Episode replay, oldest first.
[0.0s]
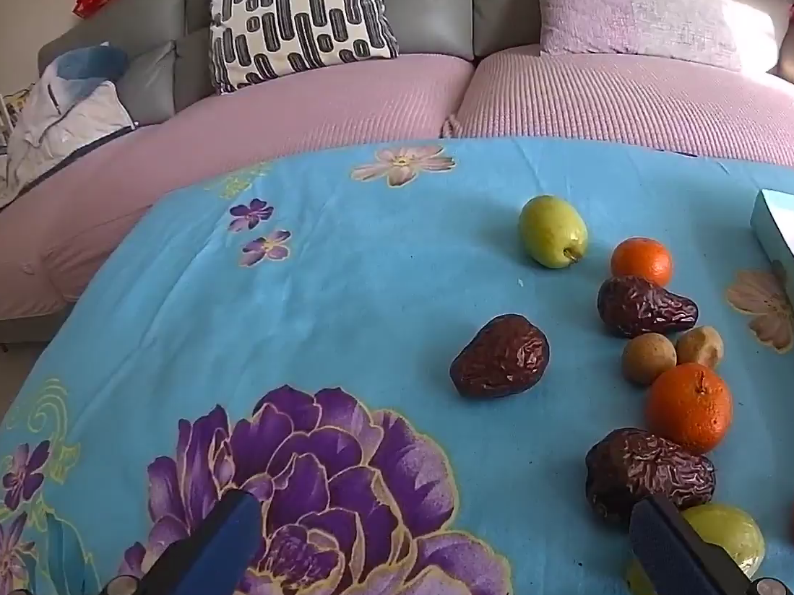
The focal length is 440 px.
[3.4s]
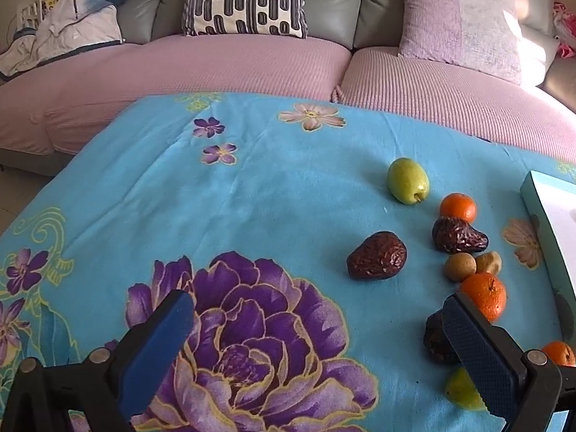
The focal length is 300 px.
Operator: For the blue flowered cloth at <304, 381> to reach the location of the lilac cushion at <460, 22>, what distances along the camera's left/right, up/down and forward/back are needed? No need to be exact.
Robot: right 405 millimetres, then up 604 millimetres, then forward 485 millimetres
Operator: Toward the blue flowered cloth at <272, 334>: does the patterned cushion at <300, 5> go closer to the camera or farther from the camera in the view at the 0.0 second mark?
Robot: closer
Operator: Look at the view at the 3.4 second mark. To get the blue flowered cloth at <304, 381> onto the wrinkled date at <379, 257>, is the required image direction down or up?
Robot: up
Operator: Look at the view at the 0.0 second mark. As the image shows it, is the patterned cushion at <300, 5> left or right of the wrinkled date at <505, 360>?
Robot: left
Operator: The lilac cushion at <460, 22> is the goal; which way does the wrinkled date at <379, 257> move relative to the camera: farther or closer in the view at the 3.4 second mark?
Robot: farther
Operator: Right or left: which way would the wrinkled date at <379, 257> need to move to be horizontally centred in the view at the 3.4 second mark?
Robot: left
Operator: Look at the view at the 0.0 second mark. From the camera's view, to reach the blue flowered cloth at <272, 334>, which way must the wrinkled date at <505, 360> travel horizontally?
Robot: left
